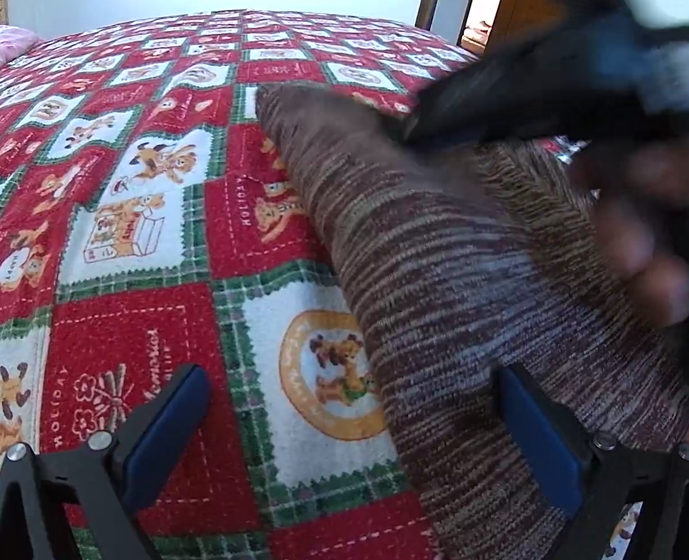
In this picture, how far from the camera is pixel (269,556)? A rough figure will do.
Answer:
8 cm
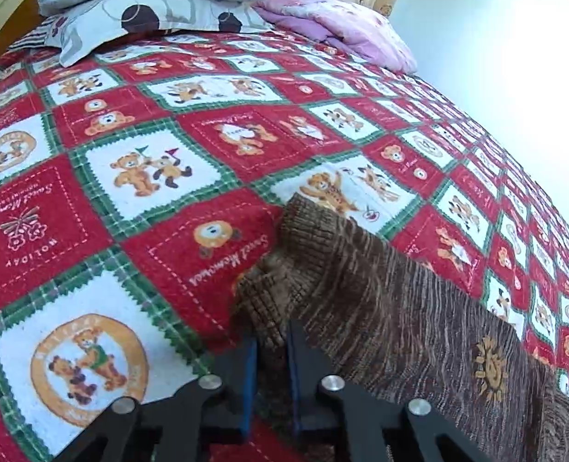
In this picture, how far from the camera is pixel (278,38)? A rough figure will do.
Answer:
57 cm
